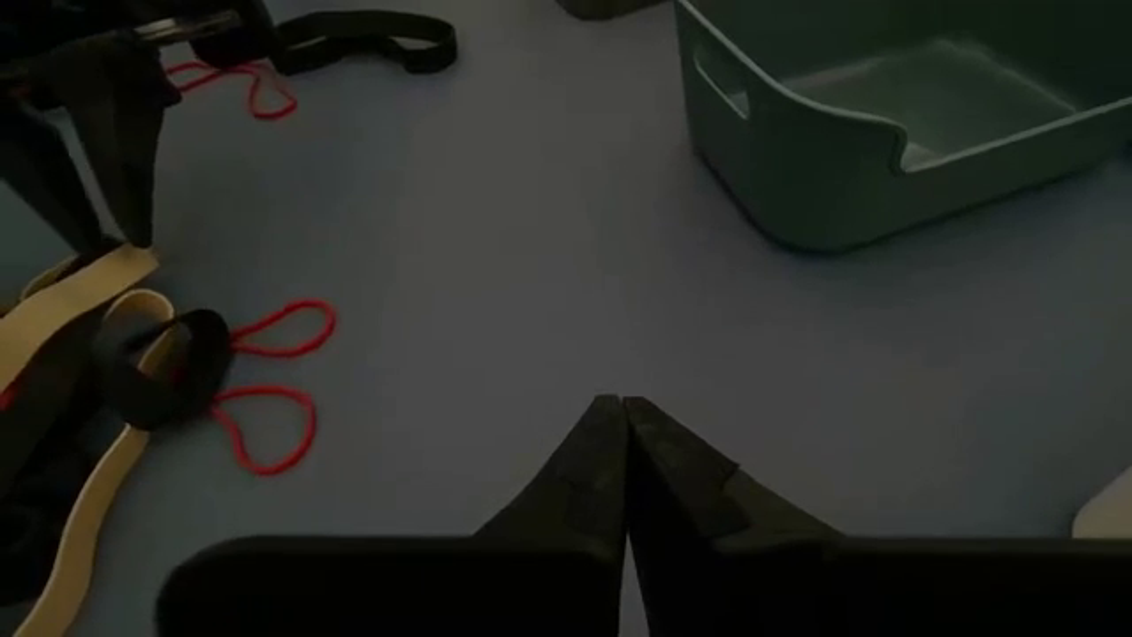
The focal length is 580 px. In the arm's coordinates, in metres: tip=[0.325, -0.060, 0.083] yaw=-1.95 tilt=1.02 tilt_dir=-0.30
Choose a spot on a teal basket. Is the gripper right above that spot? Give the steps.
Teal basket: pixel (957, 135)
Where the gripper would land: (643, 559)
Offset right in the image ≈ 0.171 m
Offset up in the image ≈ 0.196 m
Image right, in the arm's axes = (cos(yaw), sin(yaw)) = (cos(-1.95), sin(-1.95)) = (-0.370, -0.929)
Image up, in the arm's axes = (-sin(yaw), cos(yaw)) = (0.929, -0.370)
Move = offset right × image right + offset up × image up = 0.171 × (-0.370, -0.929) + 0.196 × (0.929, -0.370) = (0.119, -0.231) m
Goal = tip + move = (0.325, -0.060) + (0.119, -0.231) = (0.444, -0.291) m
Distance to move = √(0.119² + (-0.231)²) = 0.260 m
Lined up (within 0.02 m)? 0.260 ≥ 0.02, so no
